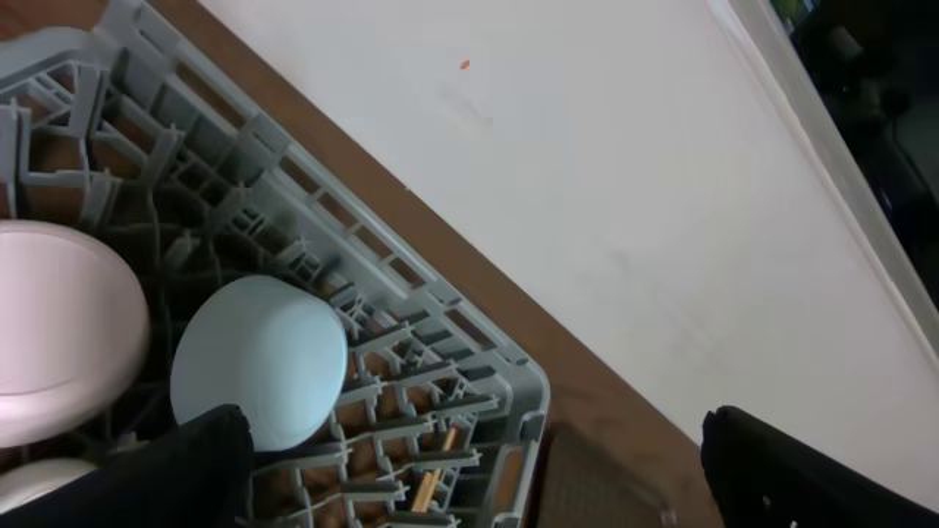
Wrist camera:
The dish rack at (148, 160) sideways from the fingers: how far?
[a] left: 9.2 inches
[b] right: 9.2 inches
[a]
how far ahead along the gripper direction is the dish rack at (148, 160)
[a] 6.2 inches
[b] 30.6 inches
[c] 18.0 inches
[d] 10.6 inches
[d]
